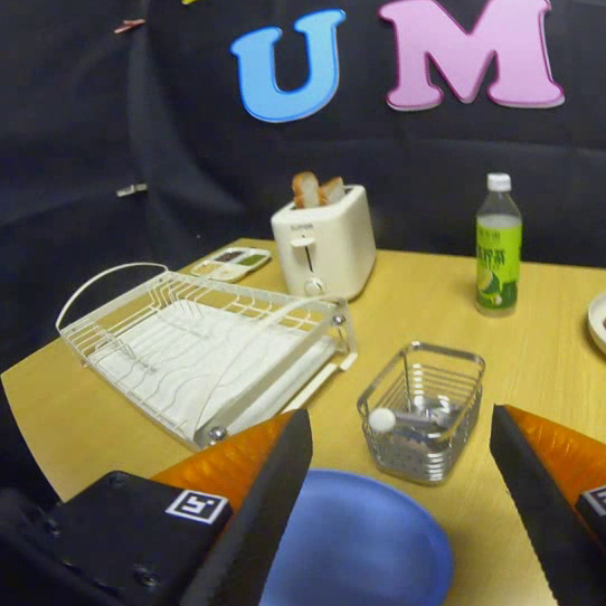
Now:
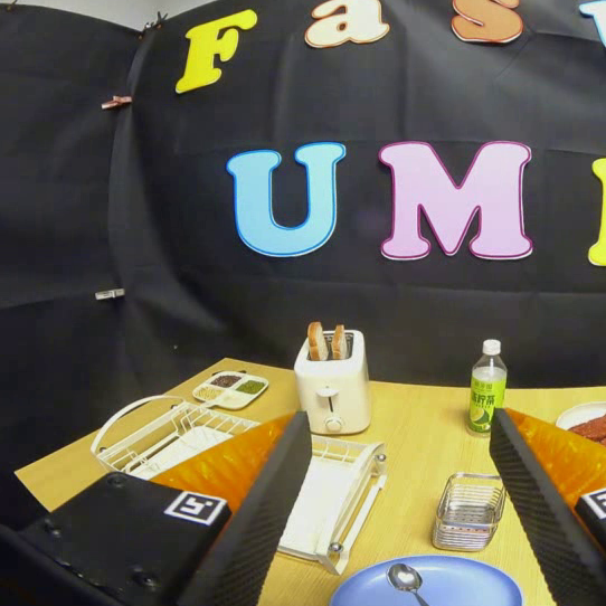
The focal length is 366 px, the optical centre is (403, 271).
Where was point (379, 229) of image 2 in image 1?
[385, 83]
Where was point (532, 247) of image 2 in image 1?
[564, 95]
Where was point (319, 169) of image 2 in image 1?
[319, 34]
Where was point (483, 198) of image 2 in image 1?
[499, 43]
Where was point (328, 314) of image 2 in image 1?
[337, 181]
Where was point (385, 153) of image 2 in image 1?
[385, 10]
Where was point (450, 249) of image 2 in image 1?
[465, 96]
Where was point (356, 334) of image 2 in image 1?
[356, 189]
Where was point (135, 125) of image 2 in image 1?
[149, 39]
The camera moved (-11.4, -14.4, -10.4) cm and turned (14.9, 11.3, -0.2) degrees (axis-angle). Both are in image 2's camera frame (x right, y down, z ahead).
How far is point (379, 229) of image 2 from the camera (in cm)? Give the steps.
Same point in image 1: (385, 83)
Lens distortion: too large to triangulate
Depth ≈ 82.1 cm
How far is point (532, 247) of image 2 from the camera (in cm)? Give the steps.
Same point in image 1: (564, 95)
Lens distortion: too large to triangulate
Depth ≈ 79.0 cm
